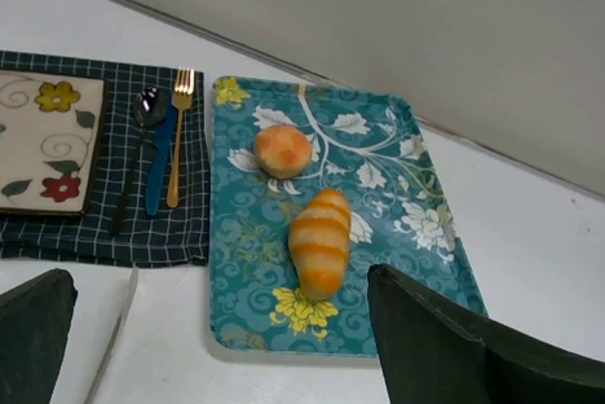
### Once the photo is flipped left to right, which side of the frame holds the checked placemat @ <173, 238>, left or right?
right

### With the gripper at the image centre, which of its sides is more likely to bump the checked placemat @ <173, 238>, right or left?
left

